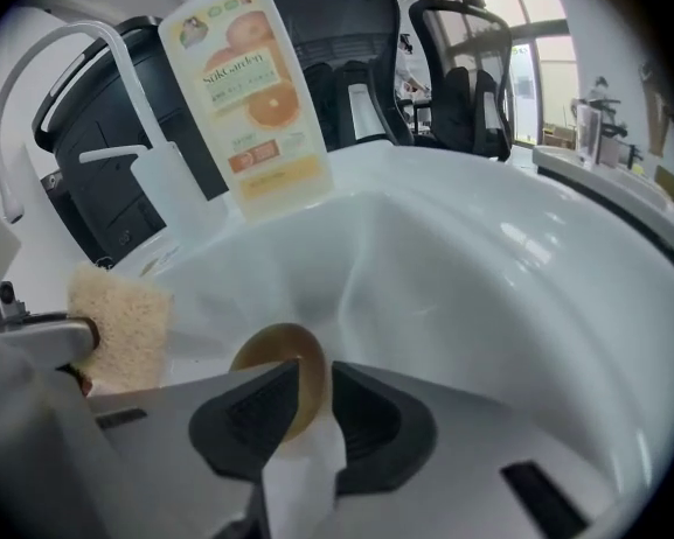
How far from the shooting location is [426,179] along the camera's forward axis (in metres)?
0.112

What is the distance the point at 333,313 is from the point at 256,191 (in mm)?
154

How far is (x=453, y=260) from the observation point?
71 millimetres

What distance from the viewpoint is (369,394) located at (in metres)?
0.069

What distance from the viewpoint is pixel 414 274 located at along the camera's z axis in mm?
107

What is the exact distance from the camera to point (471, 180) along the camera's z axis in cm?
8.7

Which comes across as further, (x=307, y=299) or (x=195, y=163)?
(x=195, y=163)

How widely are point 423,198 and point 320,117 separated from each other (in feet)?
1.656

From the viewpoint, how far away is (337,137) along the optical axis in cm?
44.3

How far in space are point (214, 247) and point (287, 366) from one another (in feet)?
0.460

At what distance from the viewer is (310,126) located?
11.8 cm

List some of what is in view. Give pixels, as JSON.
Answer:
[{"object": "sponge", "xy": [122, 323]}, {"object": "bowl", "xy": [283, 343]}]

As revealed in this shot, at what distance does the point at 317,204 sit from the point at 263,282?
98 millimetres

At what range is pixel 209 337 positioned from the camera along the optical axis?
0.198 meters

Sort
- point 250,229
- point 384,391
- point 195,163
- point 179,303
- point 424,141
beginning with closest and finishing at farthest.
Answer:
point 384,391 → point 250,229 → point 179,303 → point 195,163 → point 424,141

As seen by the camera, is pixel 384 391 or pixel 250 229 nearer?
pixel 384 391

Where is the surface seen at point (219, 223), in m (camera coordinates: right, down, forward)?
(-0.135, -0.055, 0.175)

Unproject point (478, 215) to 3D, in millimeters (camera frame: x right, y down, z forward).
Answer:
(66, -25, 70)
